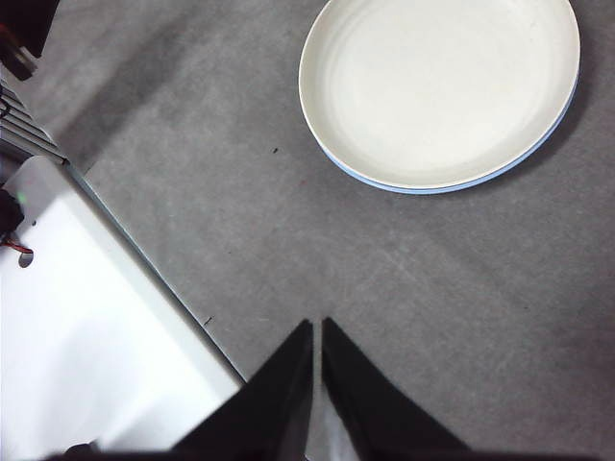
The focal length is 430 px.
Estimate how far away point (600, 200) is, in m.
0.29
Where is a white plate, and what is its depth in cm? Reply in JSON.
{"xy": [440, 88], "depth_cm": 34.1}
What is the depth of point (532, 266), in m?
0.29
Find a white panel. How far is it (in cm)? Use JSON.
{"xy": [86, 346], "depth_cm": 38.6}
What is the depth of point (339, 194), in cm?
35.4
